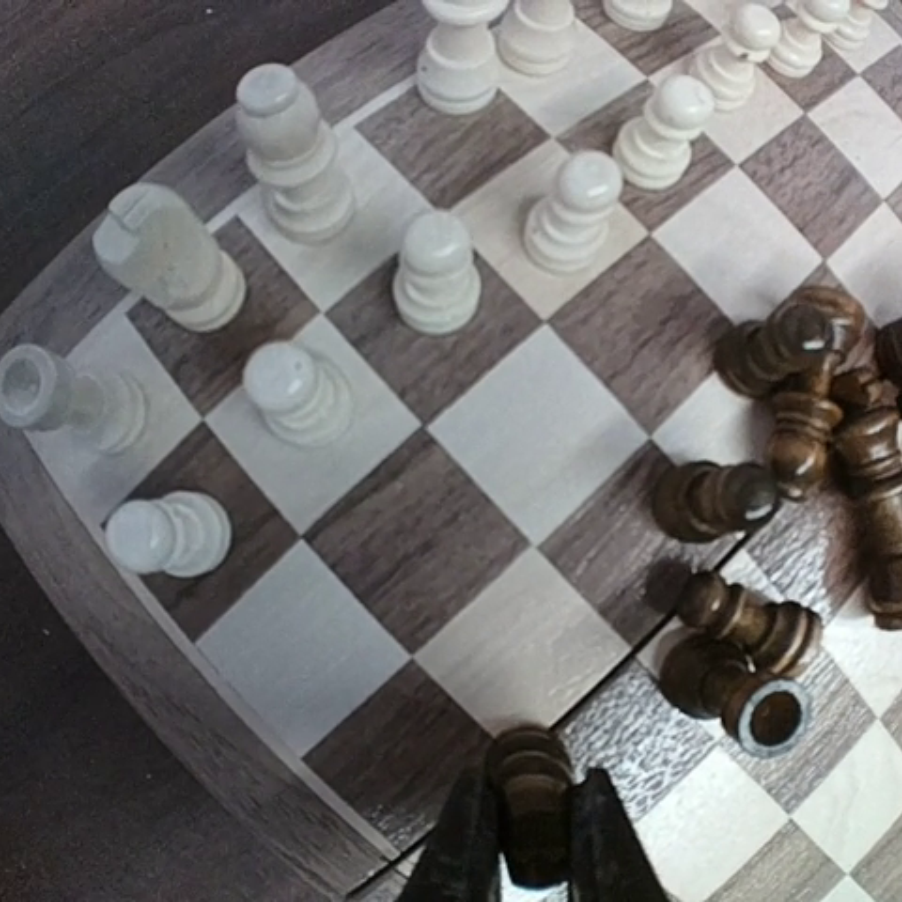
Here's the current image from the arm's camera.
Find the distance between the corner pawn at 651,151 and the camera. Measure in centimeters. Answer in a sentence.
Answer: The distance between the lens and the corner pawn at 651,151 is 11.5 centimeters.
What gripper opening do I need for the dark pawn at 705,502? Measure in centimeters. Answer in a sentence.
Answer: The width across the dark pawn at 705,502 works out to 1.2 centimeters.
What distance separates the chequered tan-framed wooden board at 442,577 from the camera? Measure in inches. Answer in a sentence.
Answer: Measured from the camera, the chequered tan-framed wooden board at 442,577 is 4.5 inches away.
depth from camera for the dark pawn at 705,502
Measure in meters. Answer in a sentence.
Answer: The distance from the camera to the dark pawn at 705,502 is 0.101 meters.
